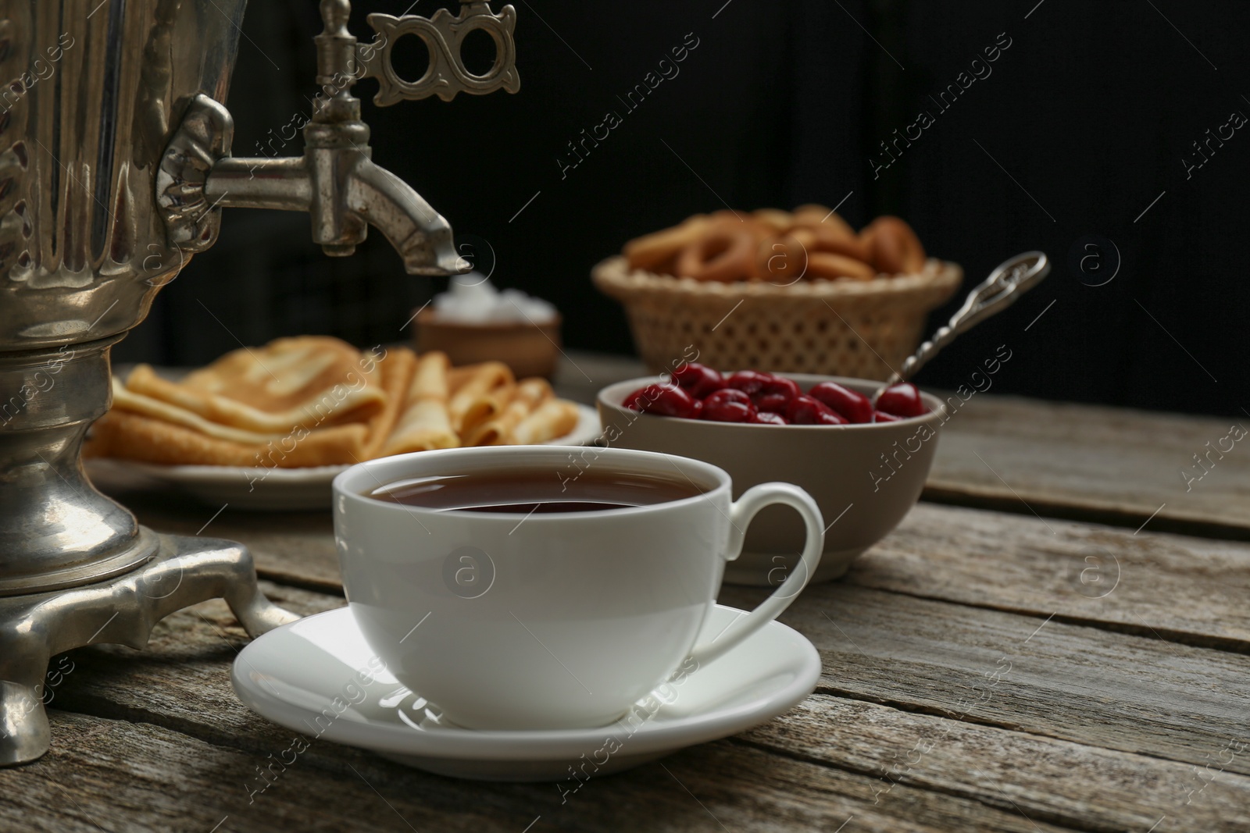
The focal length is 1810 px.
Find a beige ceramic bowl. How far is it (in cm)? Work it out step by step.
Location: (803, 458)
Endpoints: (605, 439), (918, 496)
Size in the image = √((918 - 605)² + (496 - 439)²) = 318 px
True size ≈ 10.8 cm
Distance = focal length · true size / size in the image = 1810 · 10.8 / 318 = 61.5 cm
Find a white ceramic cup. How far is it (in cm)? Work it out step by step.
Location: (548, 585)
Endpoints: (349, 596), (814, 570)
Size in the image = √((814 - 349)² + (596 - 570)²) = 466 px
True size ≈ 12.3 cm
Distance = focal length · true size / size in the image = 1810 · 12.3 / 466 = 47.8 cm
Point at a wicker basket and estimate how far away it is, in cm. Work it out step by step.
Location: (779, 318)
Endpoints: (597, 283), (924, 321)
Size in the image = √((924 - 597)² + (321 - 283)²) = 329 px
True size ≈ 16.2 cm
Distance = focal length · true size / size in the image = 1810 · 16.2 / 329 = 89.1 cm
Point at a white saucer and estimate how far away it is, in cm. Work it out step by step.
Location: (447, 749)
Endpoints: (241, 699), (801, 699)
Size in the image = 801 - 241 = 560 px
True size ≈ 15.1 cm
Distance = focal length · true size / size in the image = 1810 · 15.1 / 560 = 48.8 cm
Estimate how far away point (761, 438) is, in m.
0.61
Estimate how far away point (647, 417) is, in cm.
63.2
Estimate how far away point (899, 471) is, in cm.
61.8
